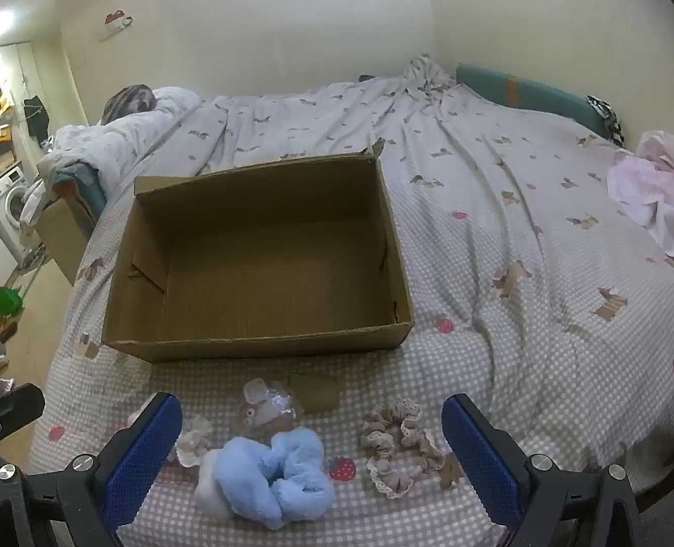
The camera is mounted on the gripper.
Q1. Straight-line distance, point (92, 336) to point (315, 520) (mm)? Leave out the unit.
A1. 377

Q2. If I drew a straight line from point (277, 82) to point (405, 498), how long would it be (mm)? Leave out the unit.
A2. 1841

Q3. what is distance of point (405, 498) to the camera
Give it in mm. Leave out the unit.
A3. 185

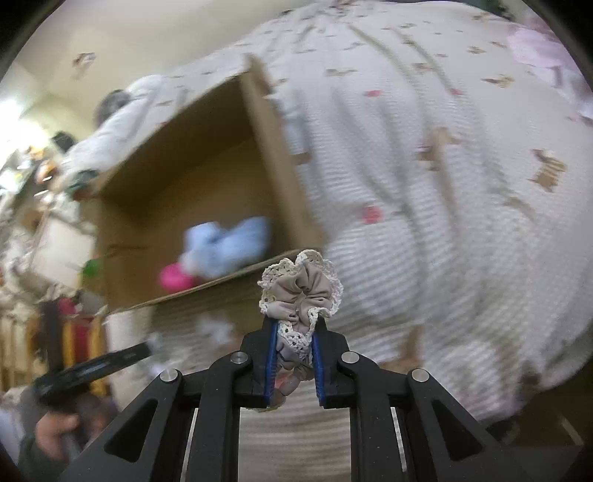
Q4. Straight-line distance, point (310, 142) to point (454, 359) (mm)? Leave out the unit.
A4. 296

Q5. If I drew a straight line from point (467, 172) to point (229, 252), how long would it be (mm)? Leave out the unit.
A5. 241

Q6. what is distance of point (310, 142) to the camera
Give it in mm. Leave out the unit.
A6. 280

